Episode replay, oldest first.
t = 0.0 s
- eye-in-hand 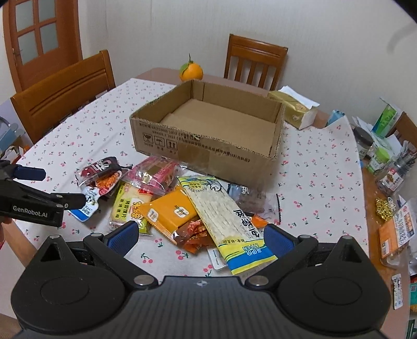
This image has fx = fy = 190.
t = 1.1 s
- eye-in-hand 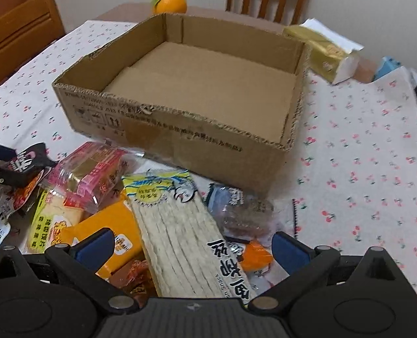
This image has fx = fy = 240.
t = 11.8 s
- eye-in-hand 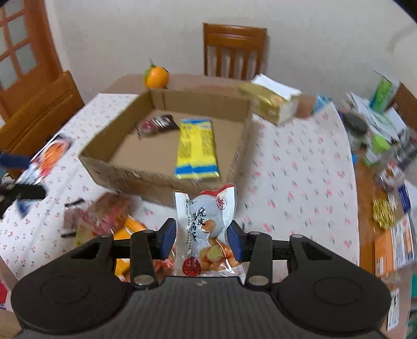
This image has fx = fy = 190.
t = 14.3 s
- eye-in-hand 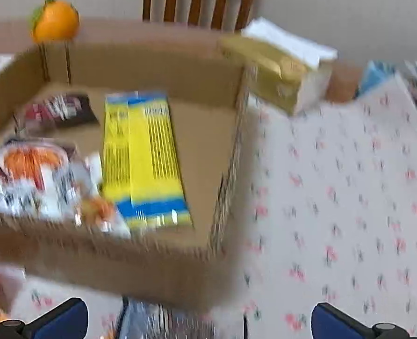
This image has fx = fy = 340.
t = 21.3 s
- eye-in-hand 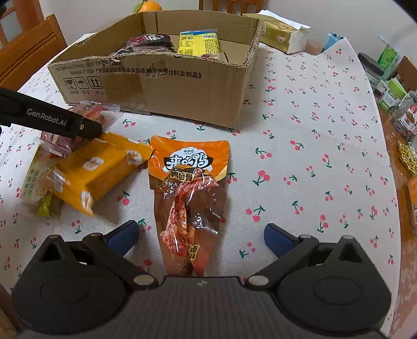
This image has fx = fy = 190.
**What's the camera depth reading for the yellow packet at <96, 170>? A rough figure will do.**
14 centimetres

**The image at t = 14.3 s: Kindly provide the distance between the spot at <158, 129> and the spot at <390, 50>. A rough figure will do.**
121 centimetres

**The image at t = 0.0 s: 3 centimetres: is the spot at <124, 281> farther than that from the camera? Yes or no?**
Yes

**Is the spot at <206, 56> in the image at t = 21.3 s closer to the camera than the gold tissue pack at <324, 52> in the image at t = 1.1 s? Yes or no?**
Yes

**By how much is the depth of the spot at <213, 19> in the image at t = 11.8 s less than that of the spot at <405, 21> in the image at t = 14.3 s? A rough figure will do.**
16 centimetres

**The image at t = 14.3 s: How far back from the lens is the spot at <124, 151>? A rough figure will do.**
30 centimetres

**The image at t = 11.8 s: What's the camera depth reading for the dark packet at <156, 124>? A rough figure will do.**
40 centimetres

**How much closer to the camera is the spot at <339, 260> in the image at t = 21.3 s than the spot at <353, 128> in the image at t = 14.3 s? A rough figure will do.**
38 centimetres

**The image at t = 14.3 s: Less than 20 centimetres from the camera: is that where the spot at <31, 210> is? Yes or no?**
No

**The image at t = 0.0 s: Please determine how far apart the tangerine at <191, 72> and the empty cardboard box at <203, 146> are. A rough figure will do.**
41 centimetres

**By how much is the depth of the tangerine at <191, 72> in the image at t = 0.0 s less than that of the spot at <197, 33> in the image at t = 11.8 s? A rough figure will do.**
44 centimetres

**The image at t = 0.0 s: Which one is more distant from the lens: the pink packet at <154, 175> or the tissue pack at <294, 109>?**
The tissue pack

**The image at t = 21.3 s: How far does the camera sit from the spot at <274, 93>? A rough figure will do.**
24 centimetres

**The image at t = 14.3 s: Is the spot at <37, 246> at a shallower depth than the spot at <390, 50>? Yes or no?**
Yes

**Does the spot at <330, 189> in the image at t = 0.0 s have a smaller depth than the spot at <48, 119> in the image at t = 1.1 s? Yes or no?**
No

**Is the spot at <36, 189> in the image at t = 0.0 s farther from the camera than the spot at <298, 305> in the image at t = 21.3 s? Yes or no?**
Yes

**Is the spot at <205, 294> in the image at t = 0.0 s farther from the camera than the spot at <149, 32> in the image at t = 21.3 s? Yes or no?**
No

